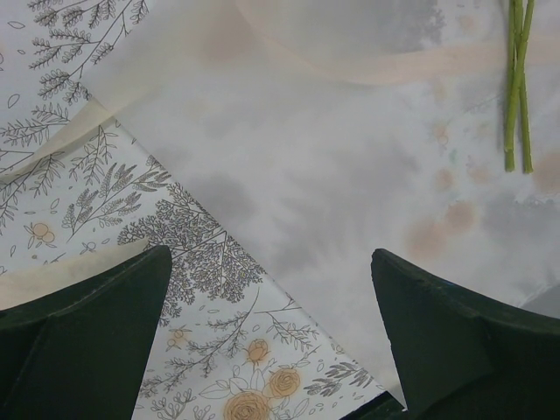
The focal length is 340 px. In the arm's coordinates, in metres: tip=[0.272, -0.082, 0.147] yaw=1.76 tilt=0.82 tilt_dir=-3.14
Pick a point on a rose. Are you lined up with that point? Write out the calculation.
Rose: pixel (248, 406)
Spot straight below the gripper: (239, 224)
Offset right in the picture ≈ 0.008 m
Offset up in the picture ≈ -0.159 m
Picture right, in the arm's axes = (cos(yaw), sin(yaw)) = (cos(1.76), sin(1.76)) = (-0.188, 0.982)
Picture up, in the arm's axes = (-sin(yaw), cos(yaw)) = (-0.982, -0.188)
Move = offset right * picture right + offset up * picture up = 0.008 * (-0.188, 0.982) + (-0.159) * (-0.982, -0.188) = (0.155, 0.038) m
Goal = tip + move = (0.272, -0.082) + (0.155, 0.038) = (0.427, -0.044) m
Distance to move = sqrt(0.155^2 + 0.038^2) = 0.160 m
Lined up (within 0.02 m)? 0.160 >= 0.02, so no
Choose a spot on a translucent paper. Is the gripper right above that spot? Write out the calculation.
Translucent paper: pixel (333, 129)
Spot straight below the gripper: (239, 224)
Offset right in the picture ≈ 0.077 m
Offset up in the picture ≈ 0.077 m
Picture right, in the arm's axes = (cos(yaw), sin(yaw)) = (cos(1.76), sin(1.76)) = (-0.188, 0.982)
Picture up, in the arm's axes = (-sin(yaw), cos(yaw)) = (-0.982, -0.188)
Move = offset right * picture right + offset up * picture up = 0.077 * (-0.188, 0.982) + 0.077 * (-0.982, -0.188) = (-0.090, 0.061) m
Goal = tip + move = (0.272, -0.082) + (-0.090, 0.061) = (0.182, -0.021) m
Distance to move = sqrt((-0.090)^2 + 0.061^2) = 0.109 m
Lined up (within 0.02 m)? 0.109 >= 0.02, so no
